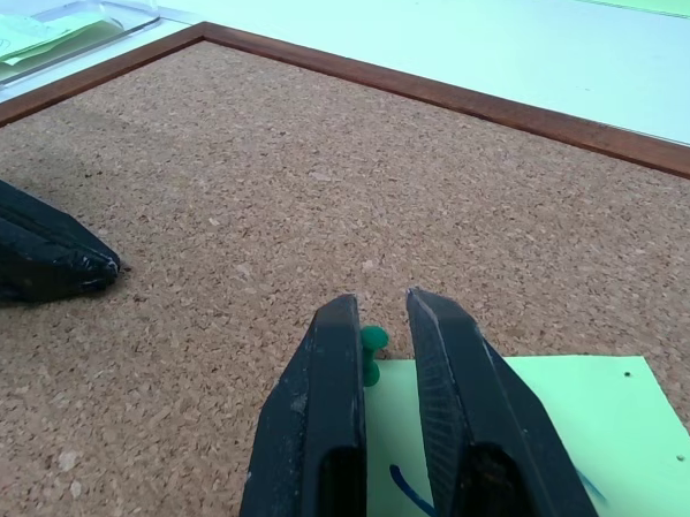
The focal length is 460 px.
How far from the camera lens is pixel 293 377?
73 mm

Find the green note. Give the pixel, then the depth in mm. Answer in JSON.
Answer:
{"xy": [605, 427], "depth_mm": 96}

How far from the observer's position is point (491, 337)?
4.44 inches

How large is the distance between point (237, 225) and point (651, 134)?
16.8 cm

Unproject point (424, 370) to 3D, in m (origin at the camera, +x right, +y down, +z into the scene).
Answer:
(0.015, 0.021, 0.085)

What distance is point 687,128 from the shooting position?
188 mm

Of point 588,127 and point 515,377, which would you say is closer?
point 515,377

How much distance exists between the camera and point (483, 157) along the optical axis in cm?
16.9

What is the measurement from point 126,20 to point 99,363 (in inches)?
11.23

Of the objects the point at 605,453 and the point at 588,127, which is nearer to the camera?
the point at 605,453

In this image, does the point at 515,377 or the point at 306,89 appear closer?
the point at 515,377

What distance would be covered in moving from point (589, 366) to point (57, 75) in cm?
28.6

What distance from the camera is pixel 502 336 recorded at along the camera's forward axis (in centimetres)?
11.3

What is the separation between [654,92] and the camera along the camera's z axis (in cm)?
21.1

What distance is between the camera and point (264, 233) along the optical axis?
0.142 m

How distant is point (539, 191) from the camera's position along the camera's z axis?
15.4cm

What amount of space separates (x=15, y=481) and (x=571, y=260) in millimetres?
145

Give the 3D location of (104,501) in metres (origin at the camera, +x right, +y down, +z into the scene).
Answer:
(-0.047, 0.048, 0.088)

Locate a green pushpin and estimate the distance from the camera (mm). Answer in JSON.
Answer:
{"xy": [372, 350], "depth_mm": 108}
